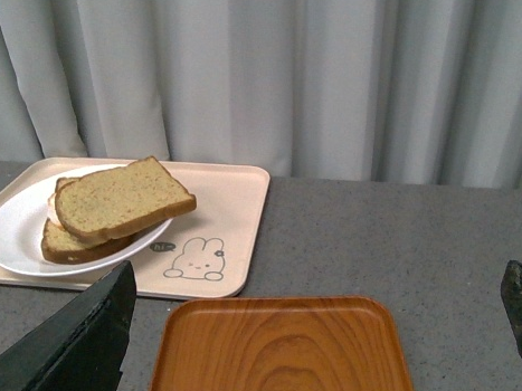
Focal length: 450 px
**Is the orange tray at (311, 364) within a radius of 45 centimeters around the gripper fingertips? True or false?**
true

